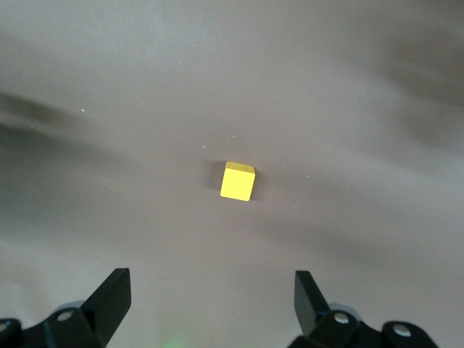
[request] please estimate depth for the yellow block
A) 2.04m
B) 0.22m
C) 0.97m
D) 0.46m
[reply] D)
[request] Where does the yellow block sit laterally compared with the fingertips?
A) right 0.02m
B) left 0.02m
[reply] A)
